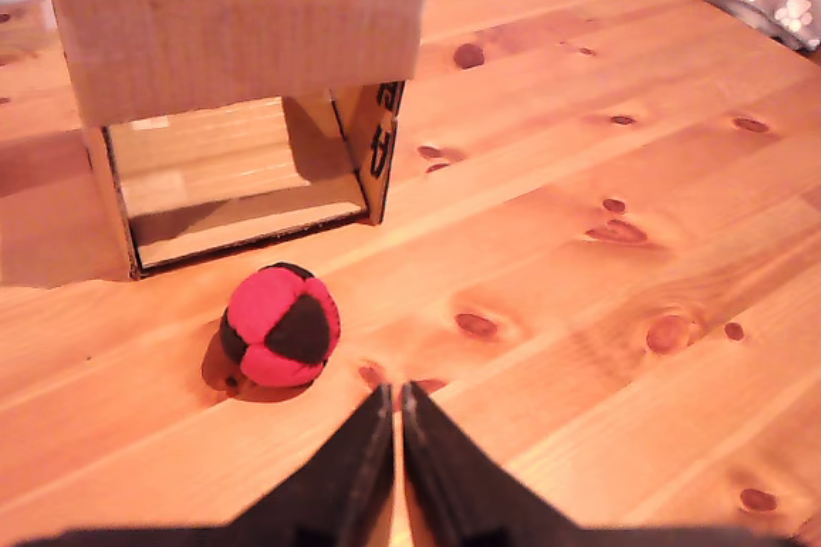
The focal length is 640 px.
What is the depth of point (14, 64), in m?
0.472
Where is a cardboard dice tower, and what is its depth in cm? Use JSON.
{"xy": [246, 13], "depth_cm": 25.8}
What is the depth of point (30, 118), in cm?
43.3
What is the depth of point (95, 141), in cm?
28.1
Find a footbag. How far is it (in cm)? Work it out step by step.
Position in the image: (283, 328)
Opposite edges: (251, 381), (310, 271)
Span in the image = √((310 − 251)² + (381 − 271)²) = 125 px
Real span ≈ 5.8 cm
Distance = focal length × real span ÷ span in the image = 640 × 5.8 ÷ 125 = 29.7 cm
